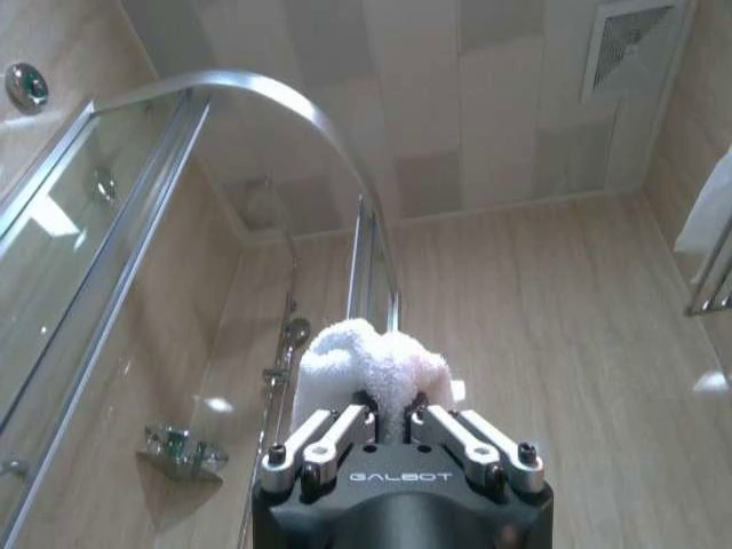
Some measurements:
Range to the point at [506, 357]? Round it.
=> 1.42 m
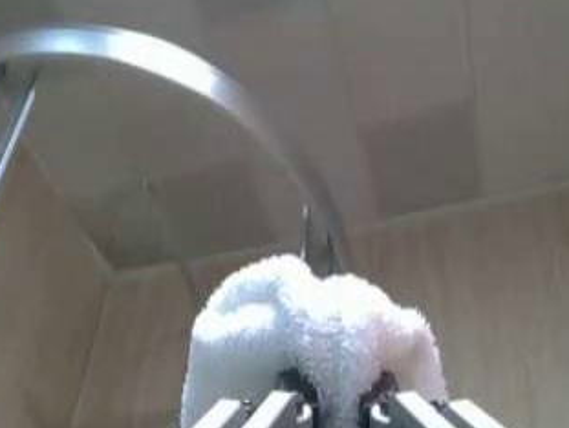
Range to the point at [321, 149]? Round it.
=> 1.59 m
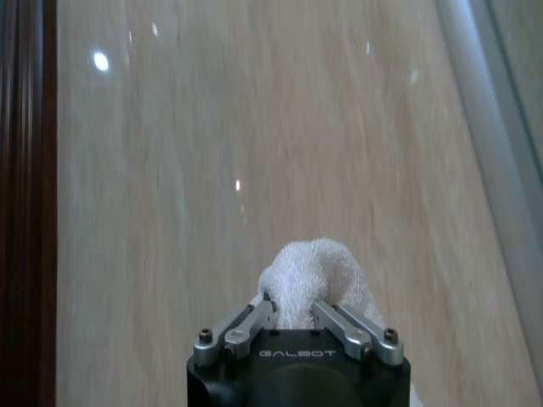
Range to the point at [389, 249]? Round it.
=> 0.32 m
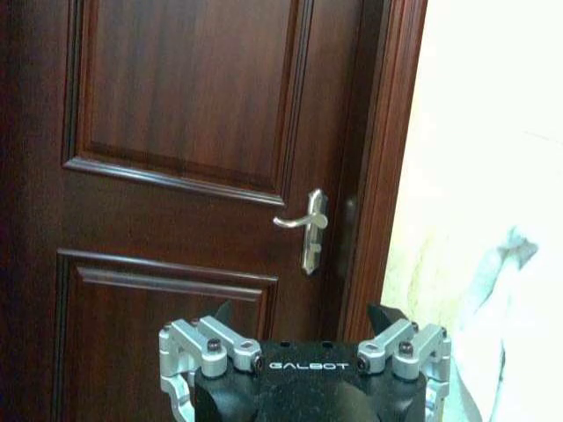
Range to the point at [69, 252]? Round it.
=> 0.62 m
